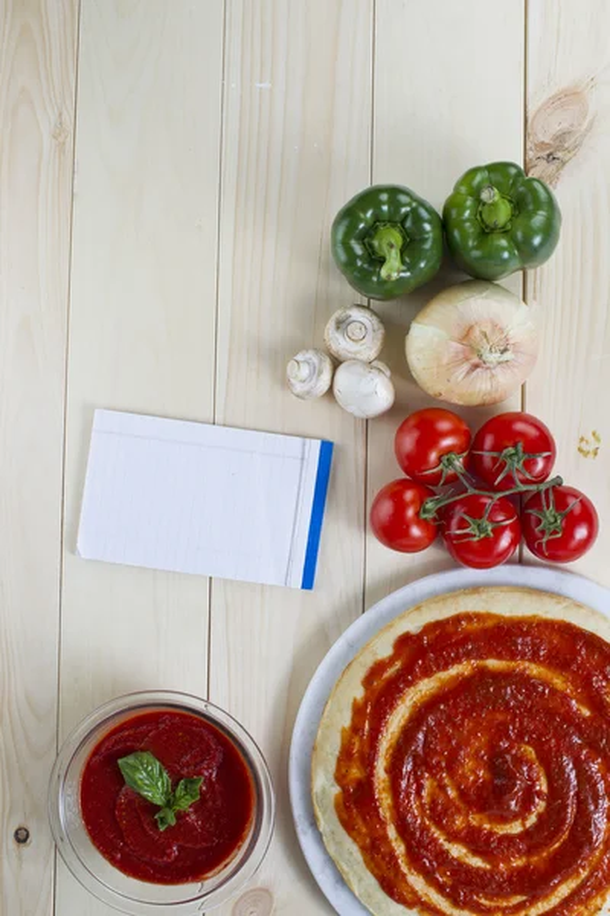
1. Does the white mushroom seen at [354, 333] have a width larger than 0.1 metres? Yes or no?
No
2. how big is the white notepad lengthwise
0.194 metres
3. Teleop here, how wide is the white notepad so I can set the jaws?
0.119 metres
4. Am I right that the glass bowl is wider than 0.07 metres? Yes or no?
Yes
